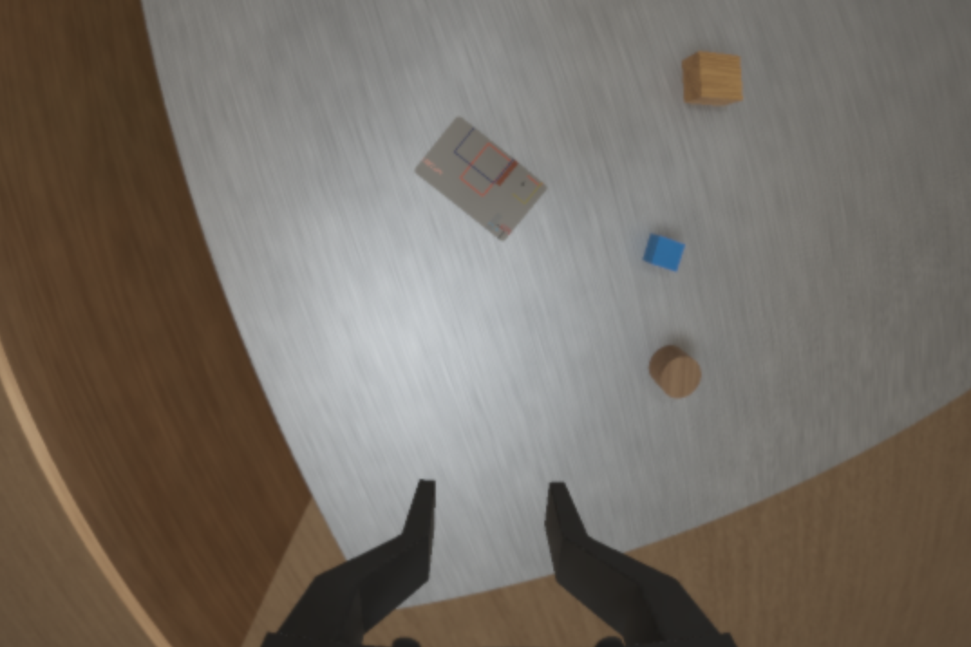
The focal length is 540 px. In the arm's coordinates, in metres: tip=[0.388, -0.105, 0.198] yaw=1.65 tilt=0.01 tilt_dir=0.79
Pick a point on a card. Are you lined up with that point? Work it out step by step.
Card: at (480, 178)
Spot straight below the gripper: (477, 307)
Error right in the picture ≈ -0.002 m
Error up in the picture ≈ 0.097 m
Picture right, in the arm's axes = (cos(yaw), sin(yaw)) = (cos(1.65), sin(1.65)) = (-0.079, 0.997)
Picture up, in the arm's axes = (-sin(yaw), cos(yaw)) = (-0.997, -0.079)
Move = error right · picture right + error up · picture up = -0.002 · (-0.079, 0.997) + 0.097 · (-0.997, -0.079) = (-0.097, -0.010) m
Goal = tip + move = (0.388, -0.105) + (-0.097, -0.010) = (0.291, -0.115) m
Distance to move = √((-0.097)² + (-0.010)²) = 0.098 m
Lined up (within 0.02 m)? 0.098 ≥ 0.02, so no
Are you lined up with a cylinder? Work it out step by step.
Cylinder: at (675, 371)
Spot straight below the gripper: (477, 307)
Error right in the picture ≈ 0.152 m
Error up in the picture ≈ -0.039 m
Picture right, in the arm's axes = (cos(yaw), sin(yaw)) = (cos(1.65), sin(1.65)) = (-0.079, 0.997)
Picture up, in the arm's axes = (-sin(yaw), cos(yaw)) = (-0.997, -0.079)
Move = error right · picture right + error up · picture up = 0.152 · (-0.079, 0.997) + (-0.039) · (-0.997, -0.079) = (0.027, 0.155) m
Goal = tip + move = (0.388, -0.105) + (0.027, 0.155) = (0.415, 0.050) m
Distance to move = √(0.027² + 0.155²) = 0.157 m
Lined up (within 0.02 m)? 0.157 ≥ 0.02, so no
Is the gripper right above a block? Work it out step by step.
Block: at (711, 78)
Spot straight below the gripper: (477, 307)
Error right in the picture ≈ 0.163 m
Error up in the picture ≈ 0.183 m
Picture right, in the arm's axes = (cos(yaw), sin(yaw)) = (cos(1.65), sin(1.65)) = (-0.079, 0.997)
Picture up, in the arm's axes = (-sin(yaw), cos(yaw)) = (-0.997, -0.079)
Move = error right · picture right + error up · picture up = 0.163 · (-0.079, 0.997) + 0.183 · (-0.997, -0.079) = (-0.195, 0.148) m
Goal = tip + move = (0.388, -0.105) + (-0.195, 0.148) = (0.193, 0.043) m
Distance to move = √((-0.195)² + 0.148²) = 0.245 m
Lined up (within 0.02 m)? 0.245 ≥ 0.02, so no
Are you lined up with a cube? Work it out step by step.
Cube: at (664, 252)
Spot straight below the gripper: (477, 307)
Error right in the picture ≈ 0.136 m
Error up in the picture ≈ 0.051 m
Picture right, in the arm's axes = (cos(yaw), sin(yaw)) = (cos(1.65), sin(1.65)) = (-0.079, 0.997)
Picture up, in the arm's axes = (-sin(yaw), cos(yaw)) = (-0.997, -0.079)
Move = error right · picture right + error up · picture up = 0.136 · (-0.079, 0.997) + 0.051 · (-0.997, -0.079) = (-0.062, 0.132) m
Goal = tip + move = (0.388, -0.105) + (-0.062, 0.132) = (0.326, 0.027) m
Distance to move = √((-0.062)² + 0.132²) = 0.146 m
Lined up (within 0.02 m)? 0.146 ≥ 0.02, so no
